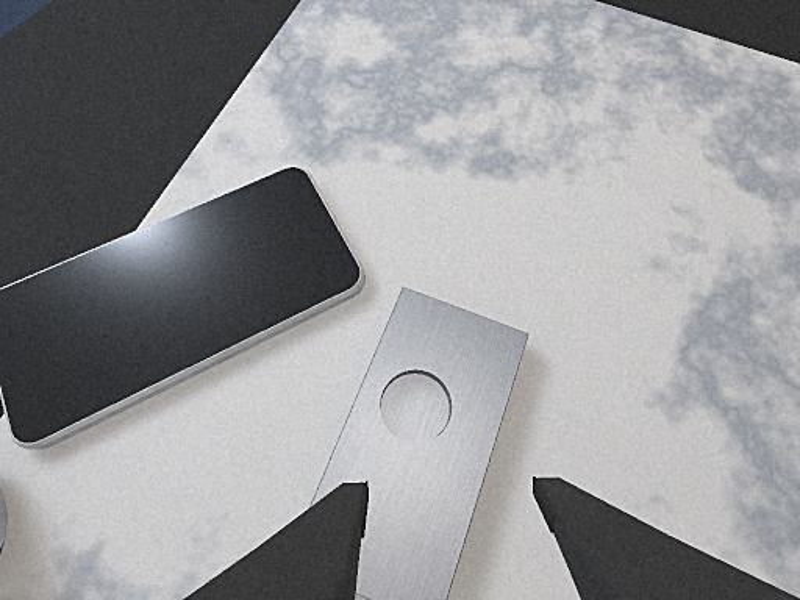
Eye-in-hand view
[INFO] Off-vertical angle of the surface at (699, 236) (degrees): 90 degrees
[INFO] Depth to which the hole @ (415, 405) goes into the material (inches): 0.3 in
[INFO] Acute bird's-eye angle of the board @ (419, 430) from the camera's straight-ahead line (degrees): 19 degrees
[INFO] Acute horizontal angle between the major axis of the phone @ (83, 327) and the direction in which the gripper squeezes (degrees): 27 degrees
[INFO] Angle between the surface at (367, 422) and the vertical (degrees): 90 degrees
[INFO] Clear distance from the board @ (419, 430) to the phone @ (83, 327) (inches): 0.7 in
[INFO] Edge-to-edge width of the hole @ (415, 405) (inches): 1.1 in
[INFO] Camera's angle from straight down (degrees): 20 degrees
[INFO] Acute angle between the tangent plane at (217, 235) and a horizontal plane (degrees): 0 degrees
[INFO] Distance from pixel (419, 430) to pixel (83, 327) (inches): 5.6 in
